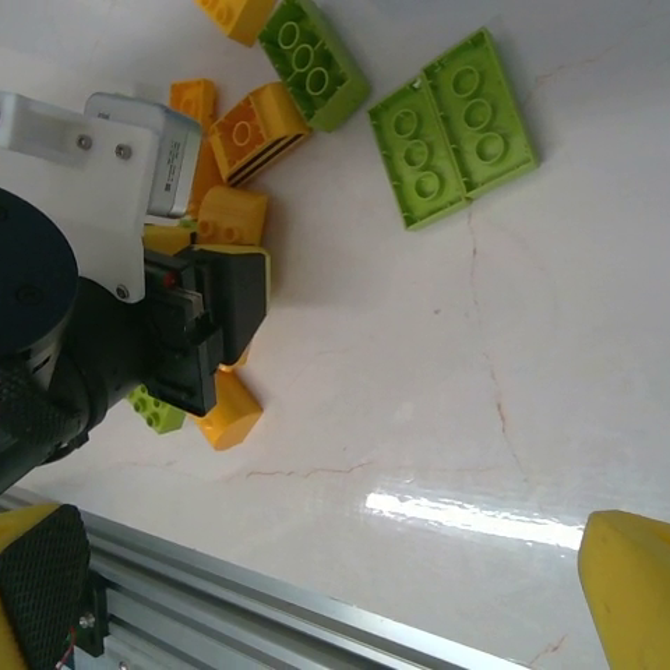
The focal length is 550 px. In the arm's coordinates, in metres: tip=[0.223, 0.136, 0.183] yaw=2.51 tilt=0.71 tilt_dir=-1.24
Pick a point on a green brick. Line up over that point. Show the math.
Green brick: at (314, 62)
Where the gripper would land: (562, 388)
Error right in the picture ~ -0.116 m
Error up in the picture ~ 0.154 m
Picture right, in the arm's axes = (cos(yaw), sin(yaw)) = (cos(2.51), sin(2.51)) = (-0.807, 0.590)
Picture up, in the arm's axes = (-sin(yaw), cos(yaw)) = (-0.590, -0.807)
Move = error right * picture right + error up * picture up = -0.116 * (-0.807, 0.590) + 0.154 * (-0.590, -0.807) = (0.003, -0.193) m
New position = tip + move = (0.223, 0.136) + (0.003, -0.193) = (0.226, -0.057) m
Length of the move = sqrt(0.003**2 + (-0.193)**2) = 0.193 m
Lined up to begin with (within 0.02 m)? 0.193 >= 0.02, so no
